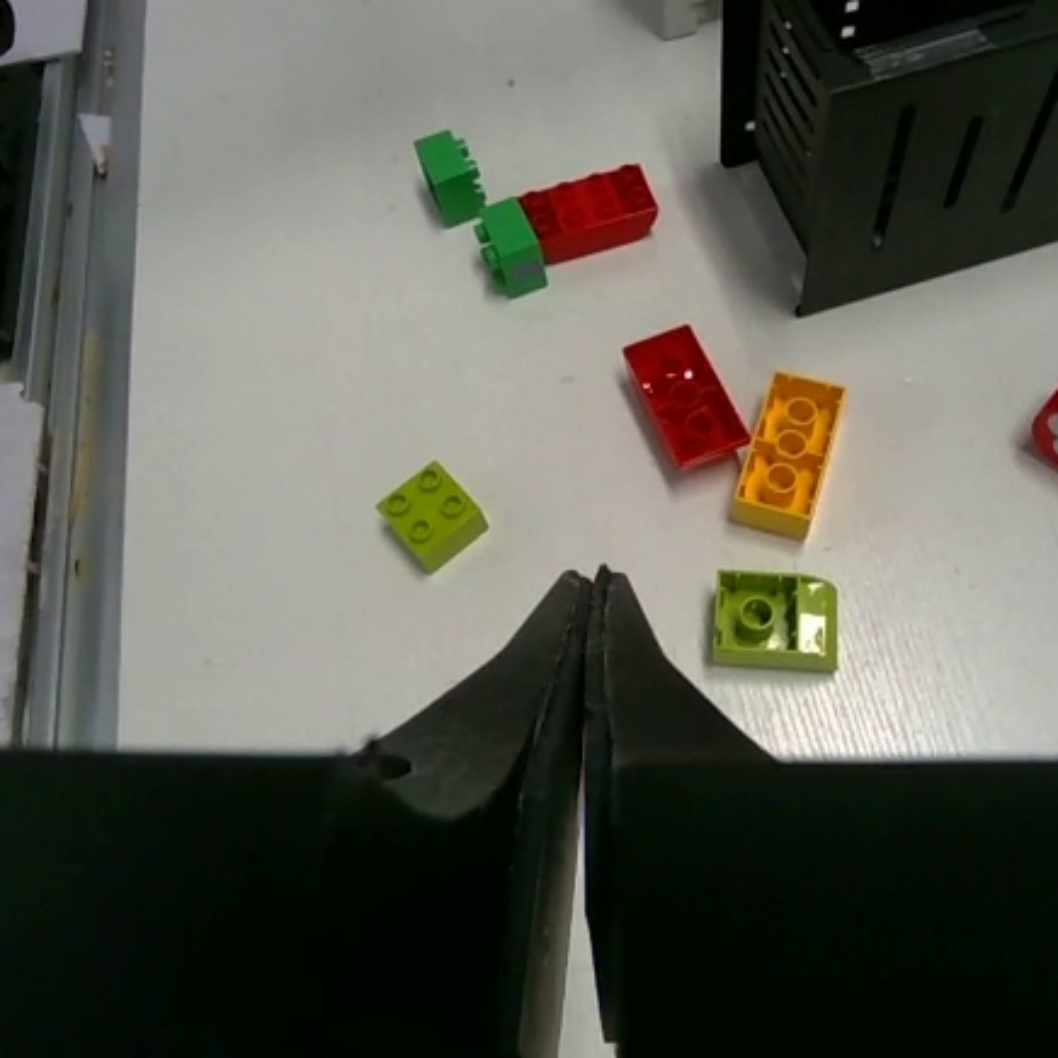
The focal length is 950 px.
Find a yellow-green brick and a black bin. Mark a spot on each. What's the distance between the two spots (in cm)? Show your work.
Yellow-green brick: at (430, 513), depth ≈ 38.6 cm
Black bin: at (969, 76), depth ≈ 33.9 cm
Gap across the image ≈ 25.7 cm
Depth gap = 38.6 - 33.9 = 4.7 cm
Straight-line distance = √(gap across the image² + depth gap²) = √(25.7² + 4.7²) = 26.1 cm
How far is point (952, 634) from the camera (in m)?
0.370
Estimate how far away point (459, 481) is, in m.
0.413
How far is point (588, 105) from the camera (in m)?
0.513
